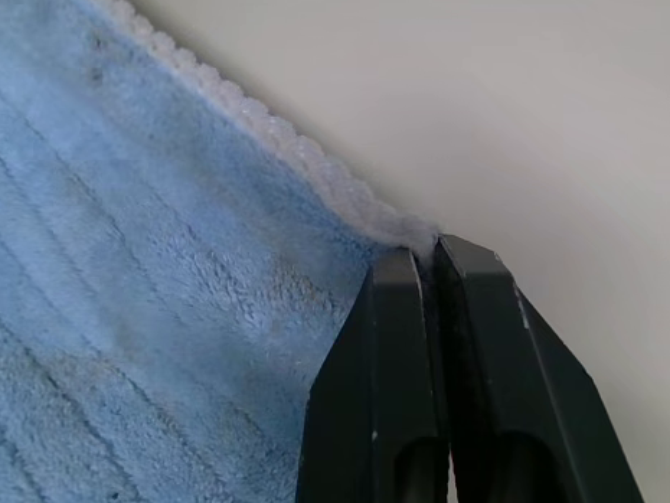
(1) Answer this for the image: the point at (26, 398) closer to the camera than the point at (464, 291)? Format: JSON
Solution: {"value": false}
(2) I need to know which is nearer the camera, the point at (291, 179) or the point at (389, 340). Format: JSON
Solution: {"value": "point at (389, 340)"}
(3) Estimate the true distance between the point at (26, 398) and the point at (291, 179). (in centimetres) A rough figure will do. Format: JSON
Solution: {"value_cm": 6}
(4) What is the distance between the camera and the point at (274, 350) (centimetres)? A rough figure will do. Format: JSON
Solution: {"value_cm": 10}
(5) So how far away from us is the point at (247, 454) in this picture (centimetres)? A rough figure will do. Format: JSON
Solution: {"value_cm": 9}
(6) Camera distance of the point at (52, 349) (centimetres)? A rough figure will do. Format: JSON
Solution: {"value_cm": 11}
